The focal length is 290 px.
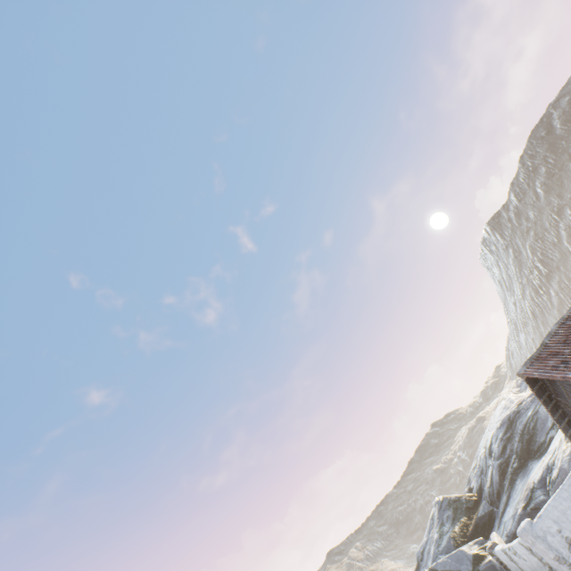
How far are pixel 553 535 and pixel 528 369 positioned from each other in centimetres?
635

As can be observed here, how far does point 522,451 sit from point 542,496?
6.36m

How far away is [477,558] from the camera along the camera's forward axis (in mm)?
17828

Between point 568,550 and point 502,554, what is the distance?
499cm

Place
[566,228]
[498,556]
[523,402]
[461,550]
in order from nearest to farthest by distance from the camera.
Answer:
[498,556] < [461,550] < [523,402] < [566,228]

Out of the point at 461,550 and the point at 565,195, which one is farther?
the point at 565,195

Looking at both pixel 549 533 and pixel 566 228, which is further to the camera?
pixel 566 228

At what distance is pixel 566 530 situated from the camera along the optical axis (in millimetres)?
11164

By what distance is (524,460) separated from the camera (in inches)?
880

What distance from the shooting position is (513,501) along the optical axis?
20.3m

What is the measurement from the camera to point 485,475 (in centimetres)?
2555

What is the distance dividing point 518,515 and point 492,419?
13670 millimetres

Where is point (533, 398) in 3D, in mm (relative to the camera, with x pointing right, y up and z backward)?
(21513, -9772, -24719)

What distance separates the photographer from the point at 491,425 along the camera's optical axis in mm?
29000

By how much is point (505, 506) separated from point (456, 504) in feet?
15.4

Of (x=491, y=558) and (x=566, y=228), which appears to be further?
(x=566, y=228)

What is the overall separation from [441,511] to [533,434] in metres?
10.2

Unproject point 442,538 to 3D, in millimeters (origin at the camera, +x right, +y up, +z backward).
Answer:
(12314, -19892, -22453)

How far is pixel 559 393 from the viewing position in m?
11.8

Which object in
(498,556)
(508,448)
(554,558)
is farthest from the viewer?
(508,448)

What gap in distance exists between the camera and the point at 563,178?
79062mm

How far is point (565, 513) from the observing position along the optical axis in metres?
11.4

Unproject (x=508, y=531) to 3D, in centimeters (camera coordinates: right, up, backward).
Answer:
(1464, -1617, -1878)
